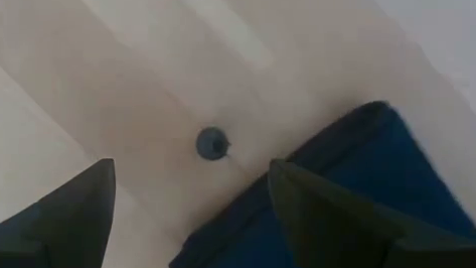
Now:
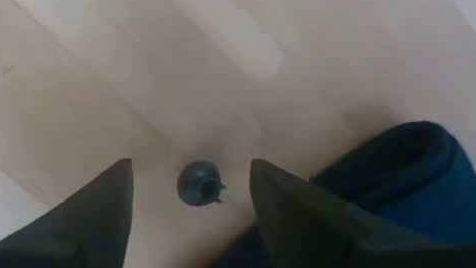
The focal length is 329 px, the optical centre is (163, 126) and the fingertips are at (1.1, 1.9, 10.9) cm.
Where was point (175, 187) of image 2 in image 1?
[194, 145]
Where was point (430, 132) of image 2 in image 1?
[377, 106]
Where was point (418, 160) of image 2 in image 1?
[365, 126]
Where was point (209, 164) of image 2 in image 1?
[219, 130]
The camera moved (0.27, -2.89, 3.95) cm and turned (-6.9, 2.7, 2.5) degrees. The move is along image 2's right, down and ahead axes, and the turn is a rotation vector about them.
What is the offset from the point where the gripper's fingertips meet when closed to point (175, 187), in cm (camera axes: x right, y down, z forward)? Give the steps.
Match in image 1: (194, 145)
Lens distortion: small
With the camera's turn undone = (194, 145) rotated by (6.9, -2.7, -2.5) degrees = (178, 104)
Shift in y = 104 − 187 = -83 px
Pixels from centre = 104 − 126 = -22 px
Depth = (focal length × move down − pixels from centre × move ahead) / shift = (329 × (-2.89) − (-22) × 3.95) / (-83) = (-950.81 − (-86.9)) / (-83) = -863.91 / (-83) = 10.4 cm
Right of the camera = (x − centre x) × depth / focal length = (175 − 163) × 10.4 / 329 = 0.4 cm
Down from the camera = (y − centre y) × depth / focal length = (187 − 126) × 10.4 / 329 = 1.9 cm
Offset = (right, down, depth) − fingertips = (0.4, 1.9, 10.4) − (1.1, 1.9, 10.9) = (-0.7, 0.0, -0.5) cm
Is that point where the fingertips would close? yes
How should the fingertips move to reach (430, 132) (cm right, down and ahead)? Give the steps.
Match in image 1: (377, 106)
Lens distortion: small
With the camera's turn undone = (377, 106) rotated by (6.9, -2.7, -2.5) degrees = (357, 58)
Shift in y = 58 − 132 = -74 px
Pixels from centre = 58 − 126 = -68 px
Depth = (focal length × move down − pixels from centre × move ahead) / shift = (329 × (-2.89) − (-68) × 3.95) / (-74) = (-950.81 − (-268.6)) / (-74) = -682.21 / (-74) = 9.2 cm
Right of the camera = (x − centre x) × depth / focal length = (430 − 163) × 9.2 / 329 = 7.5 cm
Down from the camera = (y − centre y) × depth / focal length = (132 − 126) × 9.2 / 329 = 0.2 cm
Offset = (right, down, depth) − fingertips = (7.5, 0.2, 9.2) − (1.1, 1.9, 10.9) = (6.4, -1.7, -1.7) cm
Is that point where the fingertips would close? no
